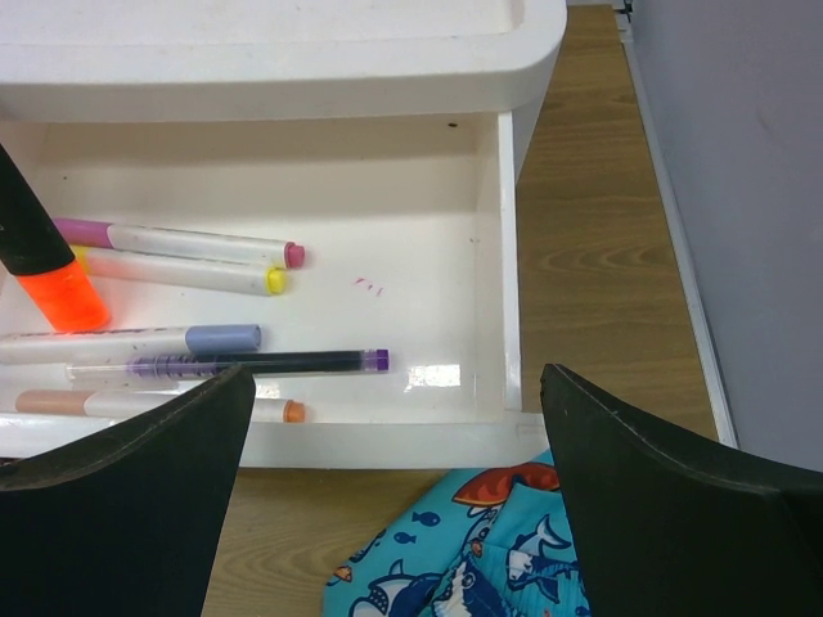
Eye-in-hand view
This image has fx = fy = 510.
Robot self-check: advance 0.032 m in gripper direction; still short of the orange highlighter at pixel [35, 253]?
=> Yes
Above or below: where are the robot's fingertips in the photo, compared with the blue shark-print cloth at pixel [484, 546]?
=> Above
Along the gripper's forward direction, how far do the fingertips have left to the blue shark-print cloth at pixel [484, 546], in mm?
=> About 14 mm
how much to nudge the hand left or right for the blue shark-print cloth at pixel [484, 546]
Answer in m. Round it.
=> 0.05 m to the right
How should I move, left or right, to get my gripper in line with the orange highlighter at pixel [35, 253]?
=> Left
